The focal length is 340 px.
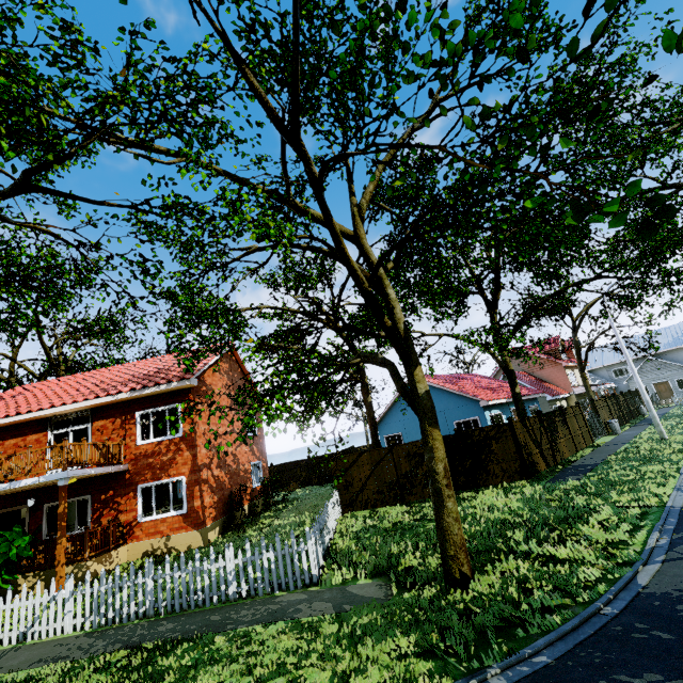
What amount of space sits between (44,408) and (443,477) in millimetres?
16598

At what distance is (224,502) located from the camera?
15.9 meters

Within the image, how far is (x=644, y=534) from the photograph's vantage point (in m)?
7.20

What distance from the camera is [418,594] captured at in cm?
642

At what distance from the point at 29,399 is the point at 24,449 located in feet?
9.68

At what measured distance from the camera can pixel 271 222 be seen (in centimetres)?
640

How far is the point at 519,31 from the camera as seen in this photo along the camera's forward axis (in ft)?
10.6

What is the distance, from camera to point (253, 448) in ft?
69.9

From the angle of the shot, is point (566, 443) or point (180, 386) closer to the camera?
point (180, 386)

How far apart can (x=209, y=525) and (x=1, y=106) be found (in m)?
14.6

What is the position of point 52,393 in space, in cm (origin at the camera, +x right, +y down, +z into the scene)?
(-1428, 256, 1689)

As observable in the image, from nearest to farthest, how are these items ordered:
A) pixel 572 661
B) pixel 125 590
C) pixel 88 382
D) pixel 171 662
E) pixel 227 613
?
pixel 572 661, pixel 171 662, pixel 227 613, pixel 125 590, pixel 88 382

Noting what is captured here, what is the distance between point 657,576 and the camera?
18.7ft

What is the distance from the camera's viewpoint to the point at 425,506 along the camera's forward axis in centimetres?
1310

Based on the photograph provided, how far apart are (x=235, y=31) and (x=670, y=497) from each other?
1562 centimetres

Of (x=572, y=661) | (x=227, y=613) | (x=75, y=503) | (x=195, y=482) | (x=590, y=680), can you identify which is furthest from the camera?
(x=75, y=503)

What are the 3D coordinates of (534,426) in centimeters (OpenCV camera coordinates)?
(918, 404, 1628)

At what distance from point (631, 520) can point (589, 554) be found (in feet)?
8.25

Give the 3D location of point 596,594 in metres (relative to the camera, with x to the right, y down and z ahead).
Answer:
(4.05, 4.04, 5.44)

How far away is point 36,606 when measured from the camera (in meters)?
8.22

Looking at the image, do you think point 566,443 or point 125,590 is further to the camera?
point 566,443

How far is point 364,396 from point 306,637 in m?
13.7

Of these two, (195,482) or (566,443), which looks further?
(566,443)
